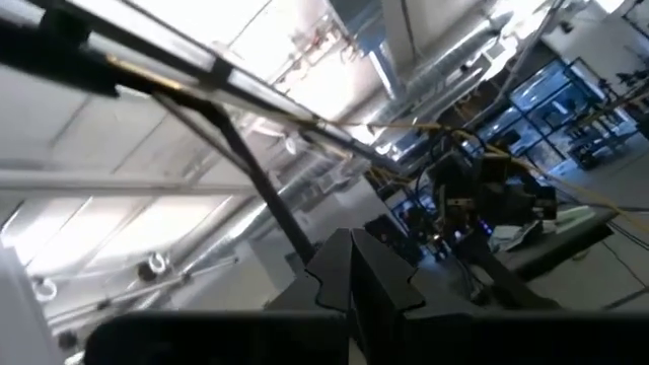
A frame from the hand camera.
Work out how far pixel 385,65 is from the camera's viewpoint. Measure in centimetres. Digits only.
382.2
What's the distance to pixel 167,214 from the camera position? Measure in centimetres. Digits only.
406.2
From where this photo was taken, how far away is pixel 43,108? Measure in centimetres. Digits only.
212.7
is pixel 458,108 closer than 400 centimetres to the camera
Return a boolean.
false
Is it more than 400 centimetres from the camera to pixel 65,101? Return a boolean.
false
